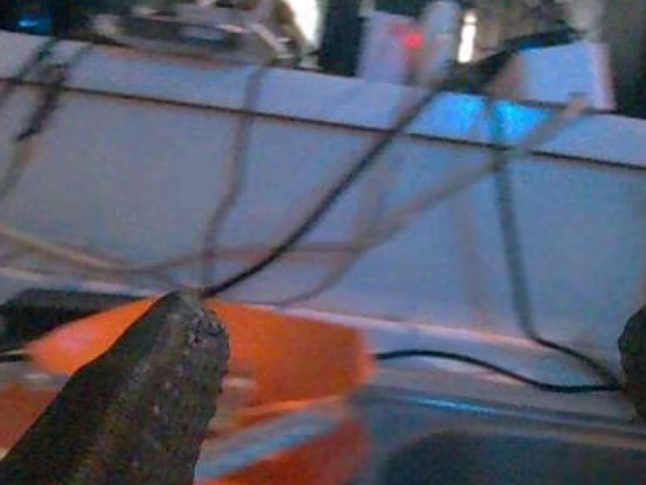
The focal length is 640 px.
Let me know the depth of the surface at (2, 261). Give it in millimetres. 559
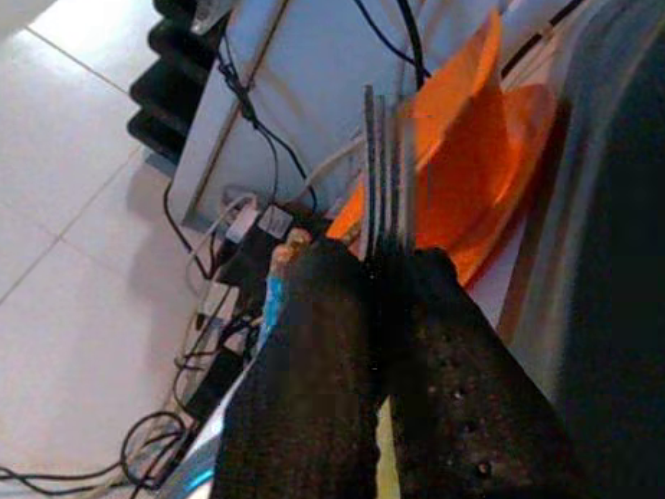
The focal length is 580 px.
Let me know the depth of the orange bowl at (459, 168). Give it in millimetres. 302
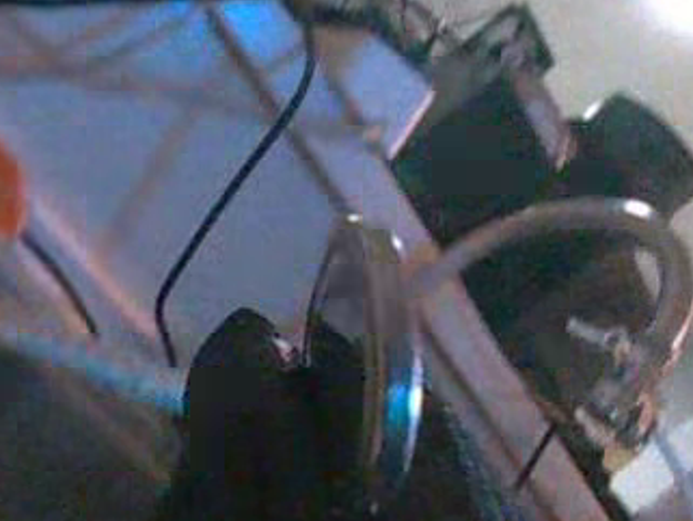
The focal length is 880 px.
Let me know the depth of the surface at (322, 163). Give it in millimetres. 586
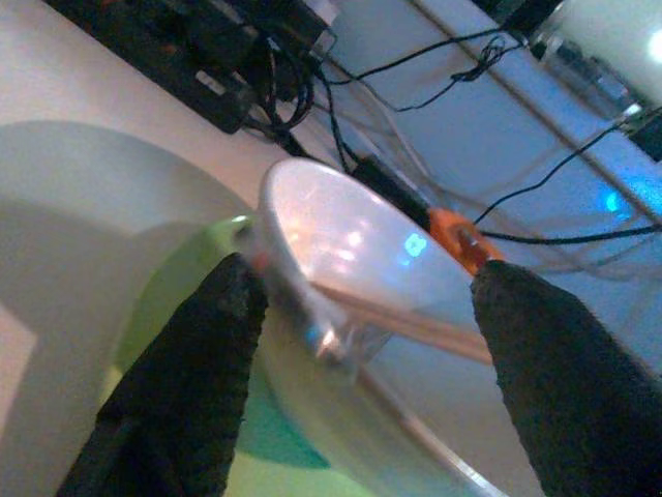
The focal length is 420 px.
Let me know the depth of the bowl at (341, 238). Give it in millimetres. 197
